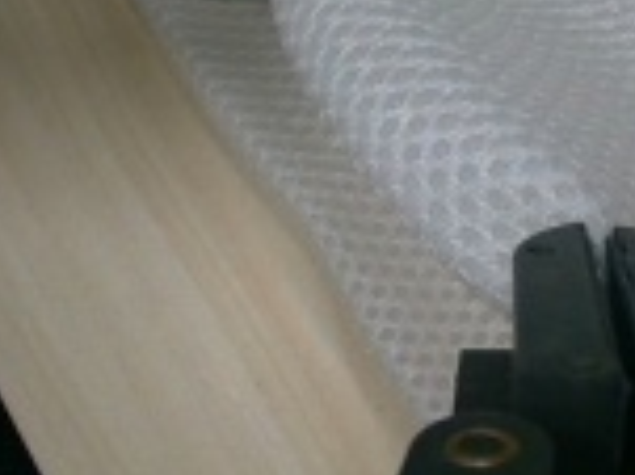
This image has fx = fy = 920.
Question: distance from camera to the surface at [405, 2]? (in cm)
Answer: Looks like 14.1 cm.

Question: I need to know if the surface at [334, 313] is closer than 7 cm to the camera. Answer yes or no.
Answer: no

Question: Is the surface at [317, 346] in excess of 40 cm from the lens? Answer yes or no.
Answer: no

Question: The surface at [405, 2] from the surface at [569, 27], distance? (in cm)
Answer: Around 4.2 cm.

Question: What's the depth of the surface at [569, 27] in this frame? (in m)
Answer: Maybe 0.166 m.

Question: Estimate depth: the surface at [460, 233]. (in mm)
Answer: The camera is 110 mm from the surface at [460, 233].

